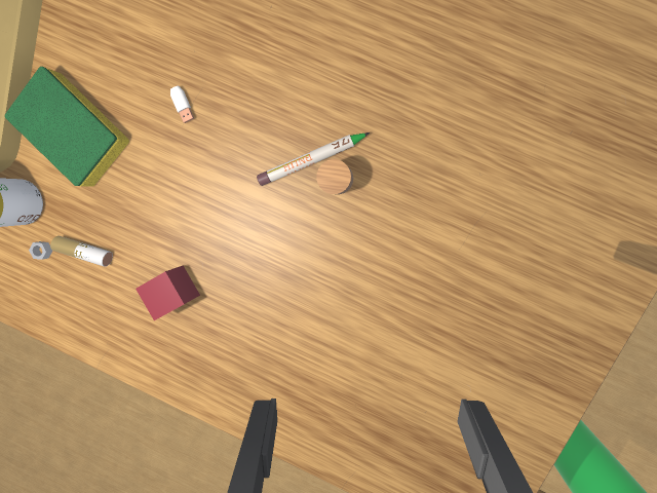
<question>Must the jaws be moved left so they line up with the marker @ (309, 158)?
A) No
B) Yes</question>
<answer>B) Yes</answer>
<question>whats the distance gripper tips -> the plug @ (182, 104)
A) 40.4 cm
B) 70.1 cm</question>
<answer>A) 40.4 cm</answer>
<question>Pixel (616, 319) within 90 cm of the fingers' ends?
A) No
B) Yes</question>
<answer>B) Yes</answer>
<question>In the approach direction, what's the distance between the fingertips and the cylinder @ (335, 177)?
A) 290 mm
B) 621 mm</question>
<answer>A) 290 mm</answer>
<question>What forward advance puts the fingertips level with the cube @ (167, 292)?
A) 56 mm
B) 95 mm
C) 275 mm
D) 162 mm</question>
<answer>C) 275 mm</answer>
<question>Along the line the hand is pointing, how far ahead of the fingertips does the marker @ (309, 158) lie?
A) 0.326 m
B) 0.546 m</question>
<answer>A) 0.326 m</answer>
